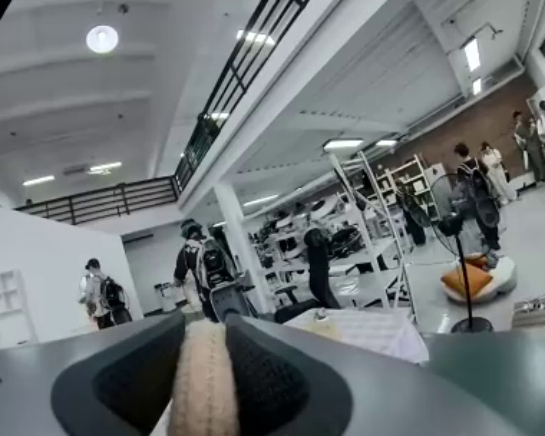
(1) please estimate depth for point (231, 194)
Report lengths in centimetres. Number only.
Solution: 360.6
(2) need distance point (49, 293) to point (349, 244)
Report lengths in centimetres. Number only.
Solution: 441.9
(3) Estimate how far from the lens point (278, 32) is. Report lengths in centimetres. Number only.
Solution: 215.8
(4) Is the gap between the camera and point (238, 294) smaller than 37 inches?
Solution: no
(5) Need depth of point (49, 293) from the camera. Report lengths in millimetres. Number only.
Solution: 2220
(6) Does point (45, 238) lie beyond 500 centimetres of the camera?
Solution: no
